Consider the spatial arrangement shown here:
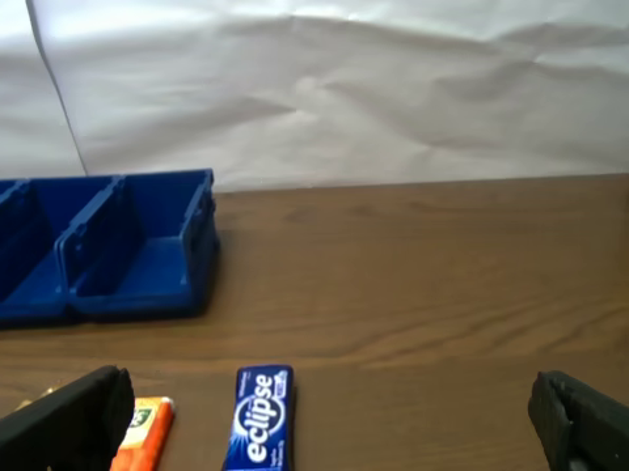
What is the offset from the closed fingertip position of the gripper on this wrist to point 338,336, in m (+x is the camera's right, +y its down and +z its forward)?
(0.015, 0.053, 0.258)

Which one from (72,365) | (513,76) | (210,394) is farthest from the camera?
(513,76)

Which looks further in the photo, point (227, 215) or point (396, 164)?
point (396, 164)

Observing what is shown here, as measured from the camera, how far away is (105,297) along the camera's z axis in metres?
0.357

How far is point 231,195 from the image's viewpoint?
62.0cm

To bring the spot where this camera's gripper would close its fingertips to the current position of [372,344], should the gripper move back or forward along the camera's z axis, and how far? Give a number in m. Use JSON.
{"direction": "forward", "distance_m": 0.248}

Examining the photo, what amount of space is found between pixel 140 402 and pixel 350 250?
260 millimetres

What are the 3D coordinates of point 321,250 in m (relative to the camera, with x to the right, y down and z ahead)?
(0.009, 0.017, 0.478)

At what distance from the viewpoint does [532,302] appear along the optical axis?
1.253 ft

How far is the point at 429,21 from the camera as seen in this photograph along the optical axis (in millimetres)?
523

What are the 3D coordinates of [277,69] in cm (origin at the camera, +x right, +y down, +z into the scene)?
(-4.6, -20.8, 54.4)

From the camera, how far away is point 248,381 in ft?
0.936

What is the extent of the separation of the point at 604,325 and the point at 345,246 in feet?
0.849

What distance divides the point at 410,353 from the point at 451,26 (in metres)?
0.414

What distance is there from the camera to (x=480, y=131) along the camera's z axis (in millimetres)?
598

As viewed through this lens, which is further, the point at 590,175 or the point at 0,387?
the point at 590,175

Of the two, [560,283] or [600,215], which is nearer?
[560,283]

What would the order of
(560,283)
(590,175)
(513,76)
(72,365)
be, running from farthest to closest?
(590,175) → (513,76) → (560,283) → (72,365)

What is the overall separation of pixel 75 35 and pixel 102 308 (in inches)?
13.61

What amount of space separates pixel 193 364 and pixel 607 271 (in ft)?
1.331

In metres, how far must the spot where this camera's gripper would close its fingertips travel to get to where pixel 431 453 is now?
0.204

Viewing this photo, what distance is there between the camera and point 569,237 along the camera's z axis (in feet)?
1.580

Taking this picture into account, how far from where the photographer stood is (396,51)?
0.539 metres

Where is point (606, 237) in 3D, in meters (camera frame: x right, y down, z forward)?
(0.338, 0.002, 0.478)

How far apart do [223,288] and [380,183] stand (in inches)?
12.13

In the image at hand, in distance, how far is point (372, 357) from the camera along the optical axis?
0.334 metres

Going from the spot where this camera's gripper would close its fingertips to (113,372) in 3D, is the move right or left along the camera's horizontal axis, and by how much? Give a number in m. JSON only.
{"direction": "left", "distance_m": 0.048}
